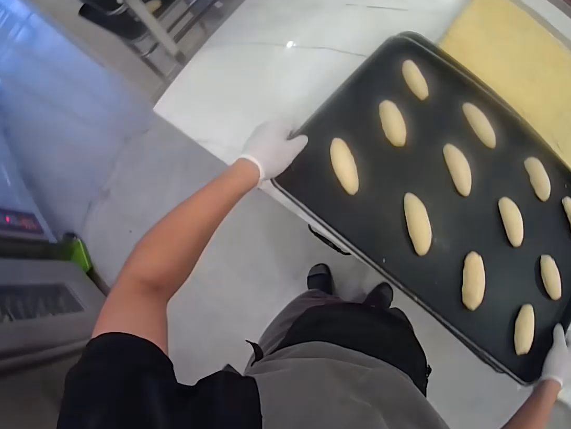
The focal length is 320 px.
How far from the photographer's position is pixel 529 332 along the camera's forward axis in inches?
15.34

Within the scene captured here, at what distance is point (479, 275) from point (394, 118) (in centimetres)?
29.4

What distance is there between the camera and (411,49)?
526 mm

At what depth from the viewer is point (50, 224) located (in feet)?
4.762

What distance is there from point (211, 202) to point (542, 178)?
0.581 metres

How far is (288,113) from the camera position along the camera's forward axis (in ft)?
2.286

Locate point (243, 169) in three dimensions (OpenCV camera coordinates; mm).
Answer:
(-59, -63, 447)

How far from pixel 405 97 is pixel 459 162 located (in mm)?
149

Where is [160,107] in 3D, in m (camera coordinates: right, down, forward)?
(-0.319, -0.269, 0.741)

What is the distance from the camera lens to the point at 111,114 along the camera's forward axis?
144.7cm

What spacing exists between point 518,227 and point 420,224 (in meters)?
0.187

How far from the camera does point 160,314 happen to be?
345 mm

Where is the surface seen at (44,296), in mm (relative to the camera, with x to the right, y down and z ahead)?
(-1197, 421, 1219)

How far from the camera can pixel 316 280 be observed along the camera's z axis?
4.582 ft

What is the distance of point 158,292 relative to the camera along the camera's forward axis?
0.373 metres

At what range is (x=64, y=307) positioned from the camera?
4.056 ft
